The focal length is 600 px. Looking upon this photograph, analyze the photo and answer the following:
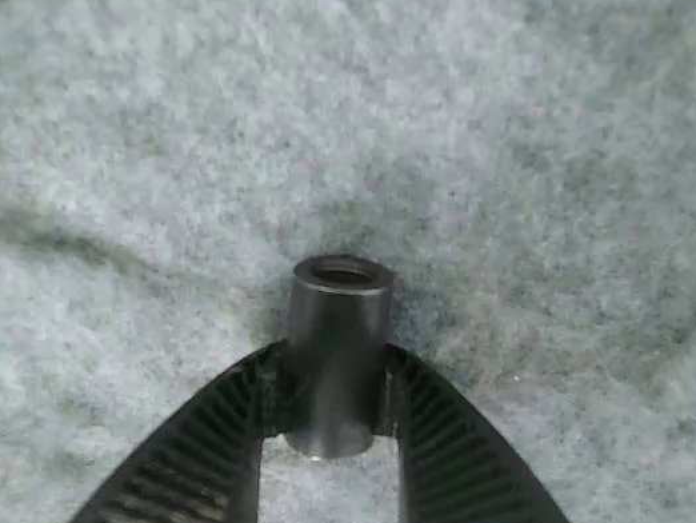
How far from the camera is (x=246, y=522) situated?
9.0cm

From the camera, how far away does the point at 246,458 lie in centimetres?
9.7

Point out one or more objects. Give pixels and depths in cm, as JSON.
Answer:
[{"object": "upright dark sleeve", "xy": [338, 332], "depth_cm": 10.7}]

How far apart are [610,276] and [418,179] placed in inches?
1.71

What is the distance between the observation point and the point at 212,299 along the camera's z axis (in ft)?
0.413

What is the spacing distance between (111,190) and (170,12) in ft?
0.116

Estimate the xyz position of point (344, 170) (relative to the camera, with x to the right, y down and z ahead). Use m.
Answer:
(-0.001, -0.017, 0.115)

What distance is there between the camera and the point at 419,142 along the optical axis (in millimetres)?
113

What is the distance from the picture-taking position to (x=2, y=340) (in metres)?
0.131

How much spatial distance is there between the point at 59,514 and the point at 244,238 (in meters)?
0.086

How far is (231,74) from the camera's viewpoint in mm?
110

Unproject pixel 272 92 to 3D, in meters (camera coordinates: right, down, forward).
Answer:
(-0.014, -0.031, 0.111)

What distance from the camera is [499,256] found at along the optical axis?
120 millimetres

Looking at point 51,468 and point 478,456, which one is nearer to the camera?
point 478,456

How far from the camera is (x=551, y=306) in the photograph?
12.3cm
